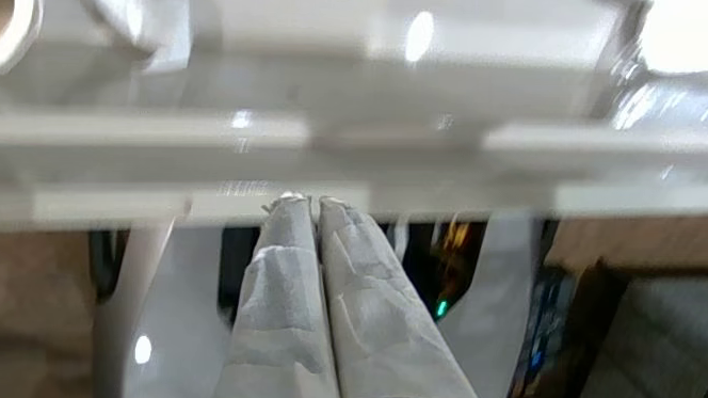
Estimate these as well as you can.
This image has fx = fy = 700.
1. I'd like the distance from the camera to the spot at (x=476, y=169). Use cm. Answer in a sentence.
Measured from the camera, the spot at (x=476, y=169) is 39.8 cm away.
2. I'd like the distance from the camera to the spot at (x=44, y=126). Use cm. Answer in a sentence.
Measured from the camera, the spot at (x=44, y=126) is 32.4 cm away.
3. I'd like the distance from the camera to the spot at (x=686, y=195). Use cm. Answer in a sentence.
Measured from the camera, the spot at (x=686, y=195) is 43.0 cm away.
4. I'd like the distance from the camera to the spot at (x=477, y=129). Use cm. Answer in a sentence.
Measured from the camera, the spot at (x=477, y=129) is 42.4 cm away.
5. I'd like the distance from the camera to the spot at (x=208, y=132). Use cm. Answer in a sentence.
Measured from the camera, the spot at (x=208, y=132) is 35.0 cm away.
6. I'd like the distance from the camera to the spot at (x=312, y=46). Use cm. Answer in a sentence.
Measured from the camera, the spot at (x=312, y=46) is 54.0 cm away.
